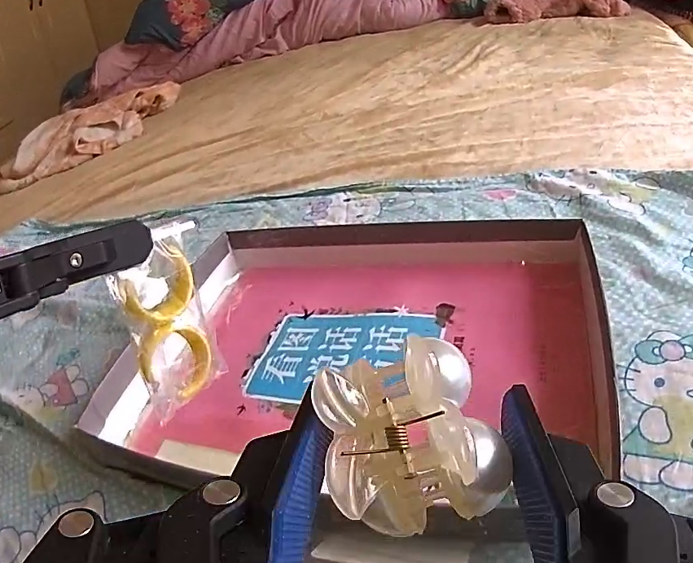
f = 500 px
Checking pixel [203, 444] against pixel [352, 243], the farther from the camera turns out to be pixel [352, 243].
The z-distance from the camera to pixel [528, 235] is 13.8 inches.
Measured from the camera, pixel [147, 401] is 13.1 inches away.
